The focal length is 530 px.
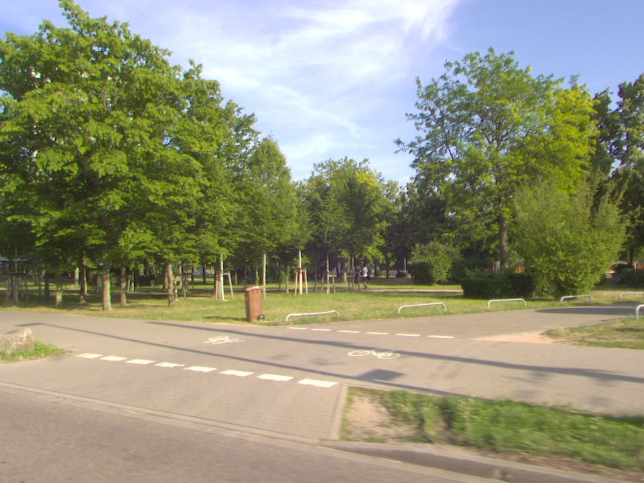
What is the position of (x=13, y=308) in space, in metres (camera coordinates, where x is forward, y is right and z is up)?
(19.79, -11.57, -2.41)

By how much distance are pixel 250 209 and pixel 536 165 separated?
13.8 meters

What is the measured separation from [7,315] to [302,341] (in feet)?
38.5

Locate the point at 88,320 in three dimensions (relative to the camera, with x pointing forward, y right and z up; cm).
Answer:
(1482, -656, -215)

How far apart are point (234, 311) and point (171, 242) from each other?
17.6 ft

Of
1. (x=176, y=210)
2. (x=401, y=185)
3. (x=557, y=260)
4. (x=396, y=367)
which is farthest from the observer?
(x=401, y=185)

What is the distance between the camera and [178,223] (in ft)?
69.4

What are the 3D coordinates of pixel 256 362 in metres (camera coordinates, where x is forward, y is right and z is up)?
(8.40, -1.05, -1.87)

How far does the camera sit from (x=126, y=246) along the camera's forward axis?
55.5ft

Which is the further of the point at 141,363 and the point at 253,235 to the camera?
the point at 253,235

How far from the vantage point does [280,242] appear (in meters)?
26.1

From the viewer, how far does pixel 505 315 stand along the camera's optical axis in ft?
50.1

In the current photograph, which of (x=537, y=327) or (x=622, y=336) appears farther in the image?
(x=537, y=327)

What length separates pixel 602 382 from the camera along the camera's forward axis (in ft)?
21.6

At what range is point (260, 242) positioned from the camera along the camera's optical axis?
84.9ft

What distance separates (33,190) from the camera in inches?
722

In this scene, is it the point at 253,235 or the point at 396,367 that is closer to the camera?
the point at 396,367

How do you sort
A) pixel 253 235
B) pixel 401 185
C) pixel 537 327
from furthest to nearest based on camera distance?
pixel 401 185 → pixel 253 235 → pixel 537 327

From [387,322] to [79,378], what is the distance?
309 inches

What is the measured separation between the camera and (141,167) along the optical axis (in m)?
20.0

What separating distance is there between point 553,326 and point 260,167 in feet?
54.7

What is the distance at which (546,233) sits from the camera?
2230 cm

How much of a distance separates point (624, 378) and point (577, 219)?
622 inches
